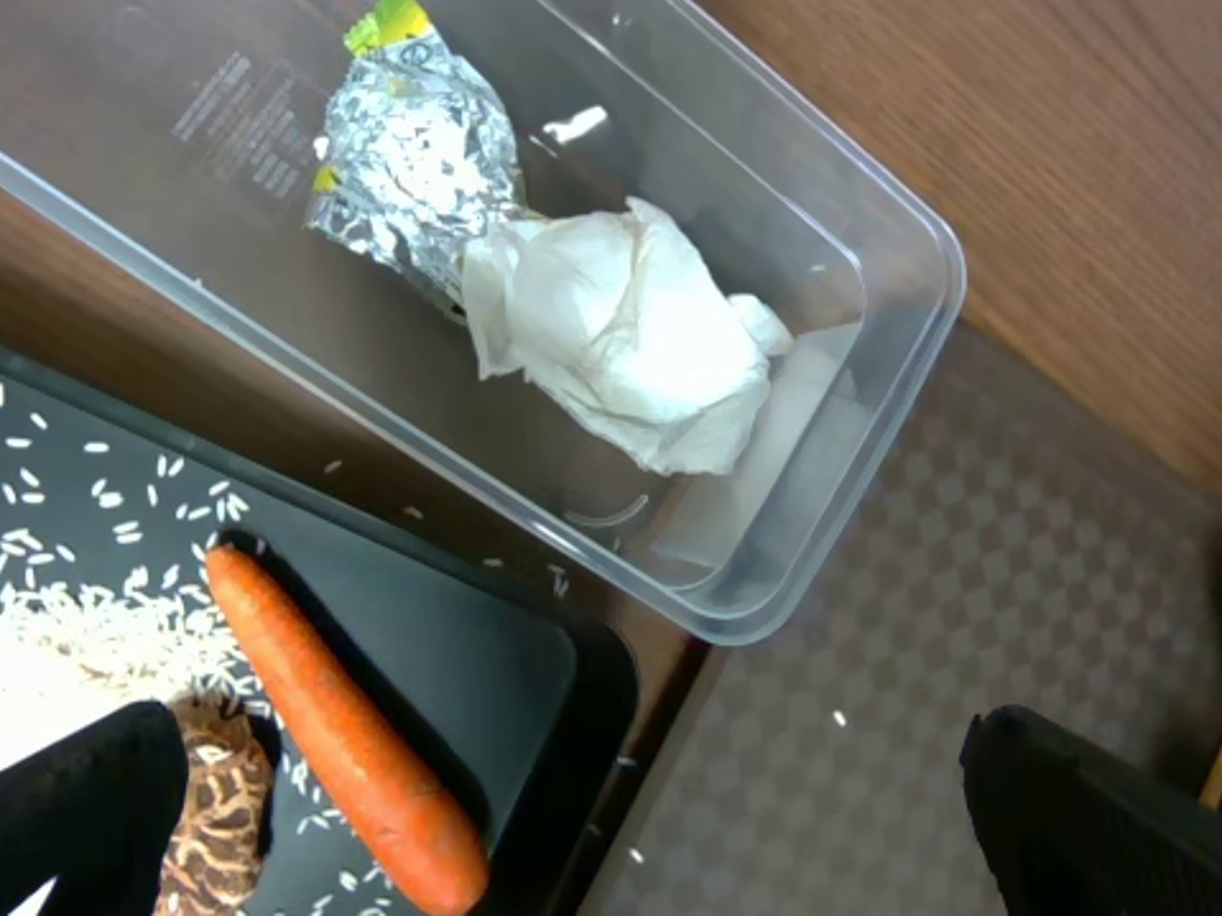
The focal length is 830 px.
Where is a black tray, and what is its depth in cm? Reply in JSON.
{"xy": [478, 651], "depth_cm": 28.5}
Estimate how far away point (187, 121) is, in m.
0.265
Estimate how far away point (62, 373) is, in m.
0.244
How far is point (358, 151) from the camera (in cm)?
24.8
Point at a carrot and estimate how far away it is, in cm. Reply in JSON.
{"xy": [409, 822], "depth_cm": 25.2}
